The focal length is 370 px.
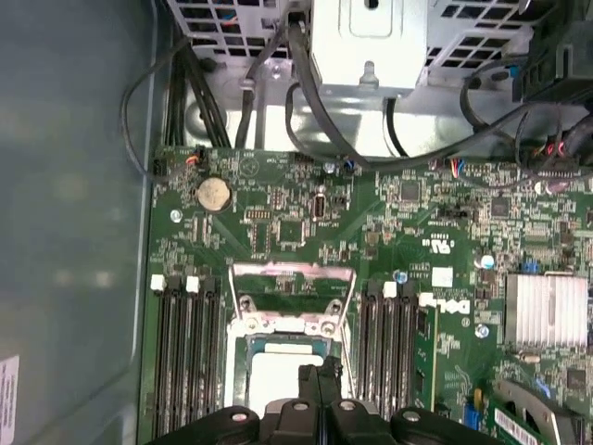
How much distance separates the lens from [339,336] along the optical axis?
226 millimetres

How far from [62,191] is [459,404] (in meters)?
0.247

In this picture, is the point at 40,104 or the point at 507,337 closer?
the point at 40,104

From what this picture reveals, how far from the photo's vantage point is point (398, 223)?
9.16 inches

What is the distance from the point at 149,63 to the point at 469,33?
0.186 meters

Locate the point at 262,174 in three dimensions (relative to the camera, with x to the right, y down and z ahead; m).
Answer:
(-0.021, -0.033, 0.233)

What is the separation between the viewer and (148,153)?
22.6 centimetres

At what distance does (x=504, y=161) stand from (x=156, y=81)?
229 millimetres

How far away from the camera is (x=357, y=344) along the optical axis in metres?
0.228

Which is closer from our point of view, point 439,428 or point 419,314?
point 439,428

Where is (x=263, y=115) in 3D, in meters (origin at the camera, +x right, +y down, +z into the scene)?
(-0.022, -0.076, 0.249)

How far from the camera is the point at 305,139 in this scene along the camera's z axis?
0.247 metres

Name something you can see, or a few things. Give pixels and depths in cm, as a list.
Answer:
- motherboard [306,222]: 23.2 cm
- cpu [269,375]: 22.0 cm

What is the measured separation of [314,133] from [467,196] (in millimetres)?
107

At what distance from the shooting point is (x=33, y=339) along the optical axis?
13.3 cm

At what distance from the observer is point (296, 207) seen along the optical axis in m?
0.233

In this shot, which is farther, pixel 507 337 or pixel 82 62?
pixel 507 337

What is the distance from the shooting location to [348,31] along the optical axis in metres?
0.153
